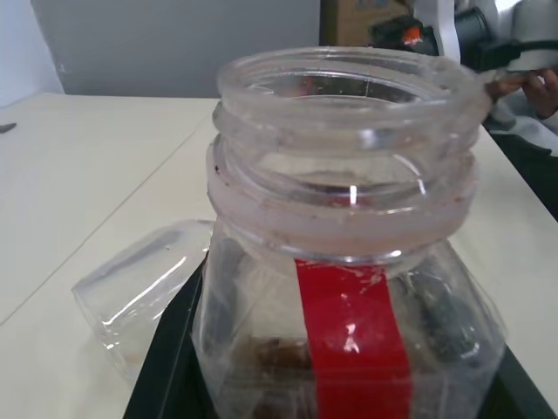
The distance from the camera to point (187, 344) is six centimetres.
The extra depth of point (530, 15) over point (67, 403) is six centimetres.
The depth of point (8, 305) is twenty-four centimetres.
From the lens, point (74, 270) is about twenty-six centimetres away.
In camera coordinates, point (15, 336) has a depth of twenty-one centimetres.
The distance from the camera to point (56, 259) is twenty-seven centimetres.
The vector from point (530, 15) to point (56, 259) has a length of forty centimetres.
